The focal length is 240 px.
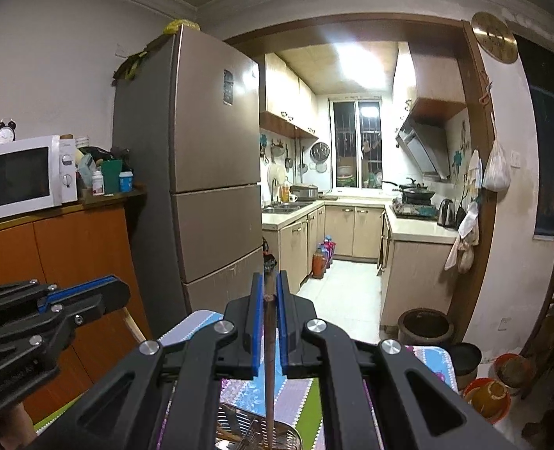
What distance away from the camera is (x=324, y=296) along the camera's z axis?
224.1 cm

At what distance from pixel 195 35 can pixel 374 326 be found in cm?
216.4

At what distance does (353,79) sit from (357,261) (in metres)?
2.33

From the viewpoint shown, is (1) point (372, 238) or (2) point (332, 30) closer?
(2) point (332, 30)

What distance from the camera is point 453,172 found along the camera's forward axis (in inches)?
59.27

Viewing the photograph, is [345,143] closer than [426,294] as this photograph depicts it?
No

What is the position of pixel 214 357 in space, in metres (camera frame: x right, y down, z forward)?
(-0.019, 0.041, 0.064)

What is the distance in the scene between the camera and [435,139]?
1.63m

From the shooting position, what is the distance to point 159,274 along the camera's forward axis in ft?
3.10

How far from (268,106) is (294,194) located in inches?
54.00

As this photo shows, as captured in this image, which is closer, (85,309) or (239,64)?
(85,309)

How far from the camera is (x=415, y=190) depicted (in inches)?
71.75

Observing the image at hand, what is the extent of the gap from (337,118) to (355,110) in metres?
0.29

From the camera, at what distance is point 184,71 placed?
0.71 metres

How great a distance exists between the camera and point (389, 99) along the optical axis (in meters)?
2.76

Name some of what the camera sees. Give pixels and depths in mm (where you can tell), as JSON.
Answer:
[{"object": "tall fridge", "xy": [206, 168], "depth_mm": 900}, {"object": "holder", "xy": [289, 438]}, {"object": "orange cupboard", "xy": [54, 253]}, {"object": "microwave", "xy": [22, 177]}]

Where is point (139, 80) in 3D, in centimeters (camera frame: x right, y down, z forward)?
(-63.6, -67.2, 82.7)

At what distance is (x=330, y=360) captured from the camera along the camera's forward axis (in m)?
0.06
